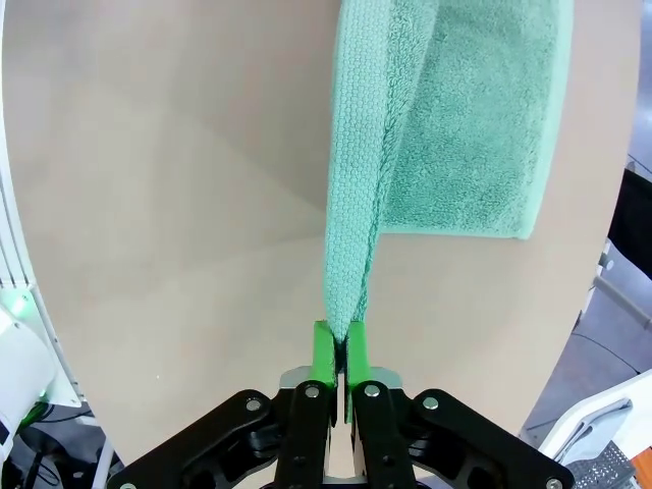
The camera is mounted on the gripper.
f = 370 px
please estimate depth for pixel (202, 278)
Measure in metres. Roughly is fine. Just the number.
0.29
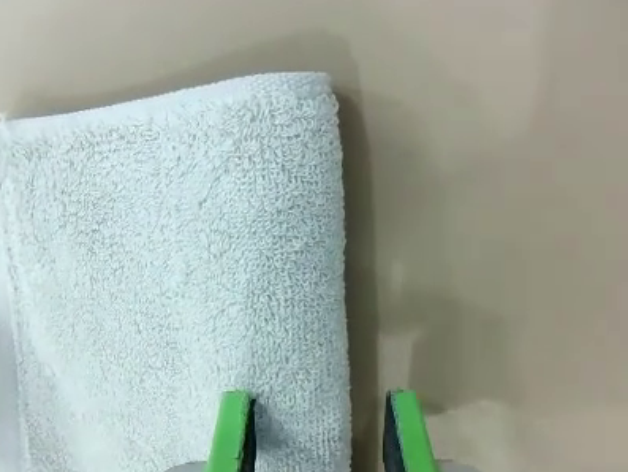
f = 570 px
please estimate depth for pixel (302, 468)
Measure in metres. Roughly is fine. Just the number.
0.15
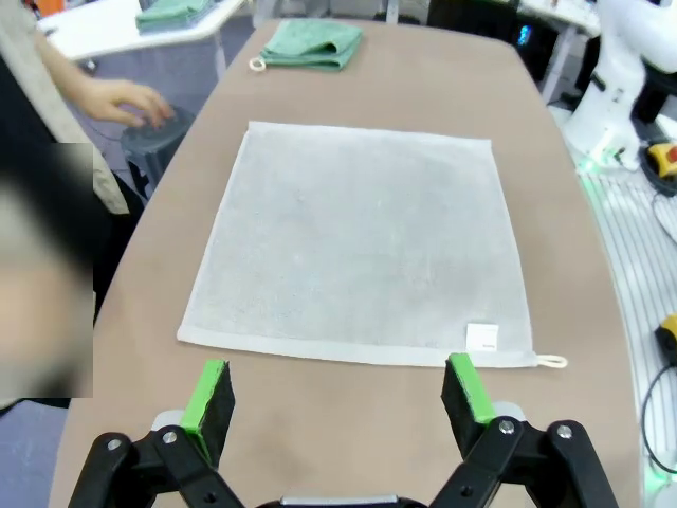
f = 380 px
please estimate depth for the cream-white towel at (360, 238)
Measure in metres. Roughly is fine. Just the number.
0.42
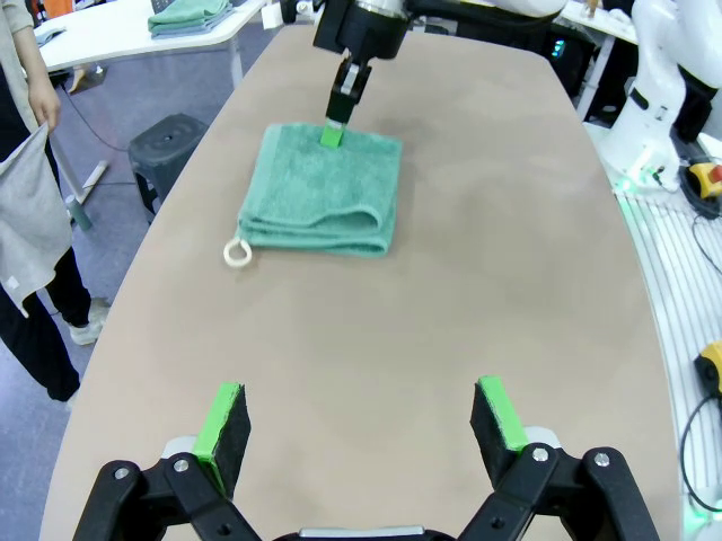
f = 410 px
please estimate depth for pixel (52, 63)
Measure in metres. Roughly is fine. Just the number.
0.76
